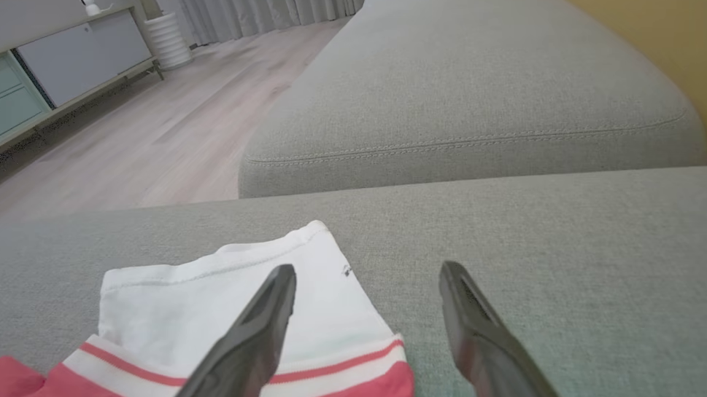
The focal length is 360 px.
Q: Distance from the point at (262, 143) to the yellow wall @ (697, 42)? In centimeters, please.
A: 54.6 centimeters
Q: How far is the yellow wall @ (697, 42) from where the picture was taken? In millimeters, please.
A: 426 millimeters
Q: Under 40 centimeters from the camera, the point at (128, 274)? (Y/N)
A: Y
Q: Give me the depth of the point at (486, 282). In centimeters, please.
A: 17.1 centimeters
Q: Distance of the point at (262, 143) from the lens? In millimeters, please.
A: 492 millimeters
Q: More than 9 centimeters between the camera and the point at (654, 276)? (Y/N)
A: Y
